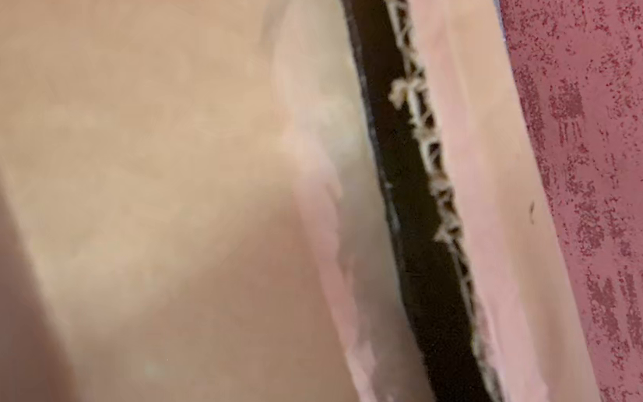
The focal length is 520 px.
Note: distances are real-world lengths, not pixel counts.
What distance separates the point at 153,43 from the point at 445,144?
5.1cm

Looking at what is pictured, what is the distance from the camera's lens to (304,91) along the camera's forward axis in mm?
74

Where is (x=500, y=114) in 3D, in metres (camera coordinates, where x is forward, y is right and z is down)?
(0.125, 0.037, -0.018)

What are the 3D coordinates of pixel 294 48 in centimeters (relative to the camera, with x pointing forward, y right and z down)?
(7.2, -0.4, -2.0)

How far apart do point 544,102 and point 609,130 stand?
0.068 metres

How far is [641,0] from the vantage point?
62.5cm

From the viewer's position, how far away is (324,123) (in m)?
0.077

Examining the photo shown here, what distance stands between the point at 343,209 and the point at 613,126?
2.148 ft

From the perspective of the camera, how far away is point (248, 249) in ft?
0.212

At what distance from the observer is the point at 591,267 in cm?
69.2

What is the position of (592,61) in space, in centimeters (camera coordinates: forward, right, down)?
(65.8, 28.5, -14.7)

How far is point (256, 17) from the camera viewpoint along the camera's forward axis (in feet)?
0.219

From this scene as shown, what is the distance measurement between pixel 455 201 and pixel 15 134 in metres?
0.067

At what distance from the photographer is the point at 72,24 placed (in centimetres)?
4.7

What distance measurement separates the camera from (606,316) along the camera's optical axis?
2.268 ft

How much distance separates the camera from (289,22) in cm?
7.1
